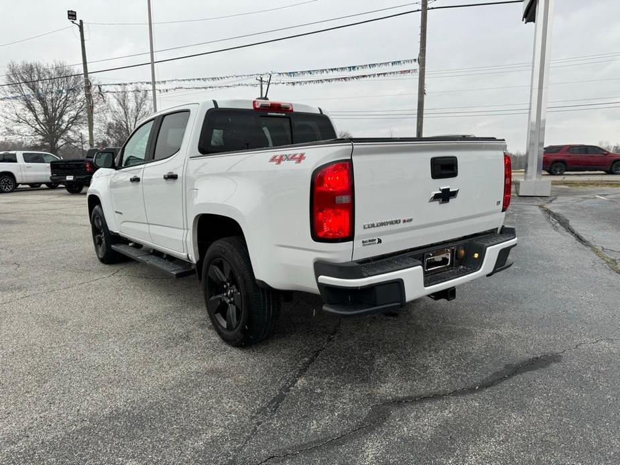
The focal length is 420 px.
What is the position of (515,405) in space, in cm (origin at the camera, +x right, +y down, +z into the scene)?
(124, 104, 255)

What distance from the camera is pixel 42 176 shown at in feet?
67.2

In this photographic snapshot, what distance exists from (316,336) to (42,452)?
2.02 meters

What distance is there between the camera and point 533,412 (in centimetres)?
248

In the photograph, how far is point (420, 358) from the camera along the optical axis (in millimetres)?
3189

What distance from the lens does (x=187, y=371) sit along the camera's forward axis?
304 centimetres

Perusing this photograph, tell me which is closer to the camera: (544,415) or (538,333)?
(544,415)

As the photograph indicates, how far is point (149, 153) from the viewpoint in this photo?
4504mm

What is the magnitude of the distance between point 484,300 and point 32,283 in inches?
211

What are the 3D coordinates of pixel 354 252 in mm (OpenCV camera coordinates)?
(267, 123, 2555)

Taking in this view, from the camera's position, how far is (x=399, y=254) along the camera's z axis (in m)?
2.83

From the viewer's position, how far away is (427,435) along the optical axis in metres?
2.30

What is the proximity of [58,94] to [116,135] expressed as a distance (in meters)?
15.6

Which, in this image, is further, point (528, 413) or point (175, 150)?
point (175, 150)

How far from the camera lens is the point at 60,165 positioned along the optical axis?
57.8 ft

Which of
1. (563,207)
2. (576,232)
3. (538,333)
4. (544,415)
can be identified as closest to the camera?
(544,415)

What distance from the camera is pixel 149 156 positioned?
14.8 ft

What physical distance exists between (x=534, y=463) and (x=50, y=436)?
2545mm

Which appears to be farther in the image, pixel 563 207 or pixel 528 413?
pixel 563 207

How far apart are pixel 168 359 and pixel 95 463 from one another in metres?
1.11

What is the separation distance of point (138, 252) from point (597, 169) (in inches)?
1031

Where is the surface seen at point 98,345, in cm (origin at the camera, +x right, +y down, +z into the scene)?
(-173, 93, 347)

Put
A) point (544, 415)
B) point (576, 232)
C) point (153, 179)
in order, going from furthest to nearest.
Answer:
point (576, 232) > point (153, 179) > point (544, 415)
